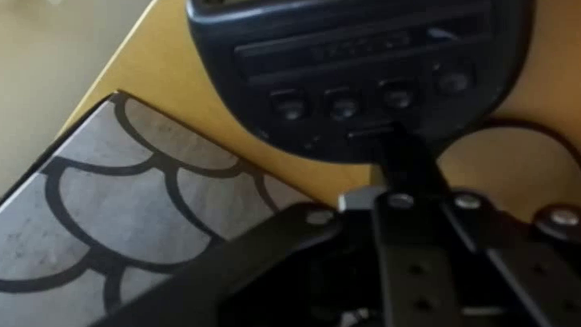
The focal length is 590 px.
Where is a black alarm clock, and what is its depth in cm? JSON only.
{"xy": [361, 29], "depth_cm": 15.4}
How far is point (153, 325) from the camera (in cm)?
8.9
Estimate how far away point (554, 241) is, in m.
0.11
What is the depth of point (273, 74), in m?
0.16
